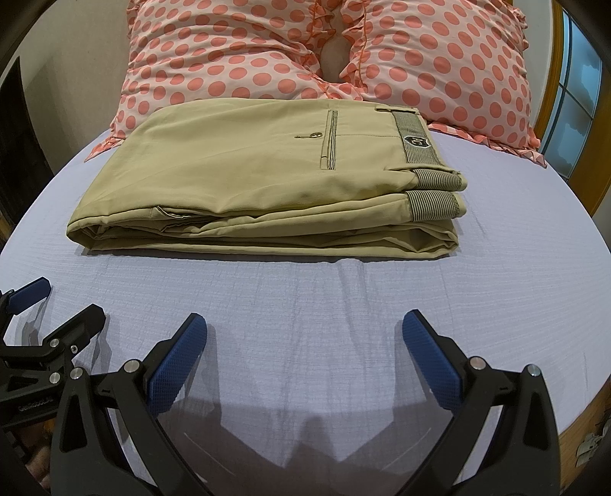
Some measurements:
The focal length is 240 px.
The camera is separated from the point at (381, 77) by 27.1 cm.
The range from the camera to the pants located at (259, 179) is 14.3 cm.
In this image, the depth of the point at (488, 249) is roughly 14.0 cm.
